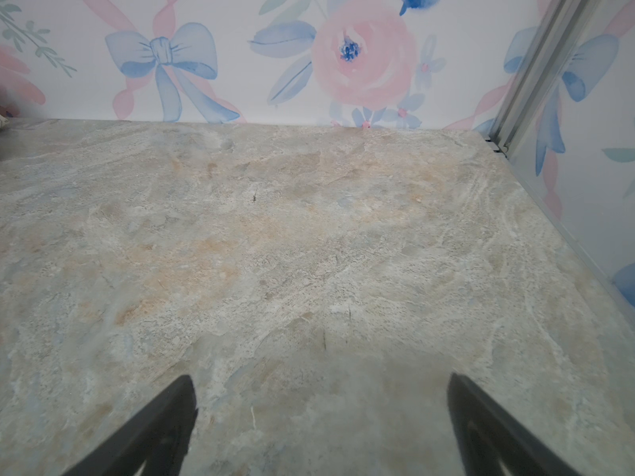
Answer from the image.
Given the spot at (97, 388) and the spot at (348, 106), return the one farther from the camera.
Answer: spot at (348, 106)
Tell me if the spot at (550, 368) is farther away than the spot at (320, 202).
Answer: nope
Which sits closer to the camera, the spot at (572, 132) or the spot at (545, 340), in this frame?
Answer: spot at (545, 340)
